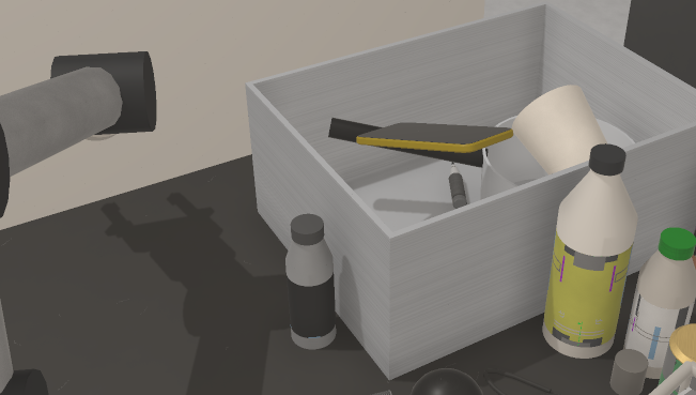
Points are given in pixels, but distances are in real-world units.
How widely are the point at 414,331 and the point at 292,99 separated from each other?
1.010ft

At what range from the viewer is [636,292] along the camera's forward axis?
843 mm

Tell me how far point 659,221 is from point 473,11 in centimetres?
49.1

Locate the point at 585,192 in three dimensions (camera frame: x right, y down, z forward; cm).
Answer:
(20.6, -0.5, 80.9)

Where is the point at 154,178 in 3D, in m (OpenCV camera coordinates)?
(-0.250, -0.025, 1.223)

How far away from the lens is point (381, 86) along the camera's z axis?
3.528ft

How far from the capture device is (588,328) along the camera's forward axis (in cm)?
87.0

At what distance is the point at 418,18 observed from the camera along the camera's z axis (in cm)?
129.2

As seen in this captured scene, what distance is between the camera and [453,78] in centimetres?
112.4

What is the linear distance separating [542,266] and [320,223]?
0.22 meters

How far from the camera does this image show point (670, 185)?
3.082 ft

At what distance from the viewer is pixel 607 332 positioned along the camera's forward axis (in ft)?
2.89

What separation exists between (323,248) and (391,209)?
0.24 metres

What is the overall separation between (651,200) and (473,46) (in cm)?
29.8

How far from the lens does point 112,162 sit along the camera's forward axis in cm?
118.1

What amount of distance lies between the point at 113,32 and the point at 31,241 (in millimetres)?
254

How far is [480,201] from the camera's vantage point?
815 millimetres

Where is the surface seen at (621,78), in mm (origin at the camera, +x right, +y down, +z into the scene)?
(310, -134, 1052)
